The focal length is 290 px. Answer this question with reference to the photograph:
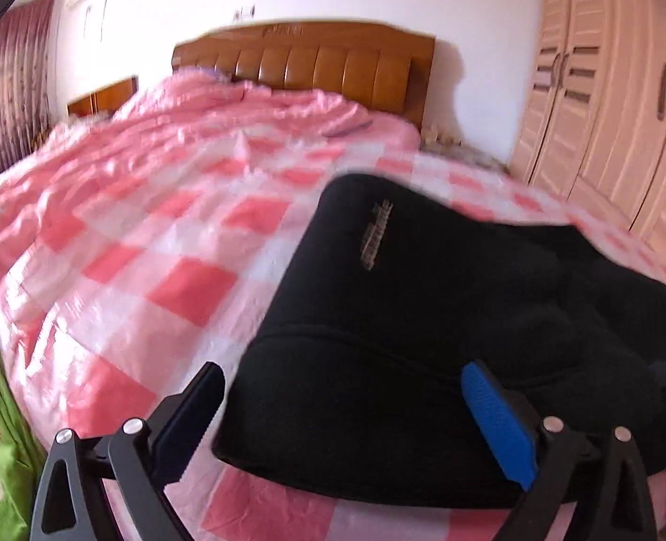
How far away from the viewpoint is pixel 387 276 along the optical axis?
0.15 m

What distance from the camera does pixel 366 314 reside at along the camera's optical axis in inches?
5.07

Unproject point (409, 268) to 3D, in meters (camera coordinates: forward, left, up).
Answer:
(0.158, -0.043, 0.002)

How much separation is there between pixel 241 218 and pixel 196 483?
0.24 metres

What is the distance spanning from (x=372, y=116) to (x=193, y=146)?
1169 millimetres

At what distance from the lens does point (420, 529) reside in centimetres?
9.3

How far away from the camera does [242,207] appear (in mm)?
299

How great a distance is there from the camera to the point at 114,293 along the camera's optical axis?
0.19 metres

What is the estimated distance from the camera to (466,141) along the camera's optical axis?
62.76 inches

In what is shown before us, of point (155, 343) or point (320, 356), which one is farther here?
point (155, 343)

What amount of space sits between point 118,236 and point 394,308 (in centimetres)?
29.9

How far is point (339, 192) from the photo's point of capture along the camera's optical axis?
20.5 centimetres

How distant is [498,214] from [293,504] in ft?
1.29

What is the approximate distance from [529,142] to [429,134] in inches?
24.16

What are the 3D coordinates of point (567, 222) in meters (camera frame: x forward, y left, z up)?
(0.374, -0.399, 0.089)

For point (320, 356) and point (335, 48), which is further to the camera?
point (335, 48)

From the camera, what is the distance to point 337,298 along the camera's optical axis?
13.1 centimetres

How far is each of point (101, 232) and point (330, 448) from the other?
0.33 m

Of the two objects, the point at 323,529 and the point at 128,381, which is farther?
the point at 128,381

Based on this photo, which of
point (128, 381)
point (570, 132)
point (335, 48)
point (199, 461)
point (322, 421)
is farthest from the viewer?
point (335, 48)

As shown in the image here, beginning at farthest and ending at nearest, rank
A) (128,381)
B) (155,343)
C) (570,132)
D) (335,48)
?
(335,48)
(570,132)
(155,343)
(128,381)

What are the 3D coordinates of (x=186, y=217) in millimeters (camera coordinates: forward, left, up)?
(285, 159, 59)

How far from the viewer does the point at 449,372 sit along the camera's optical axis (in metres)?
0.12
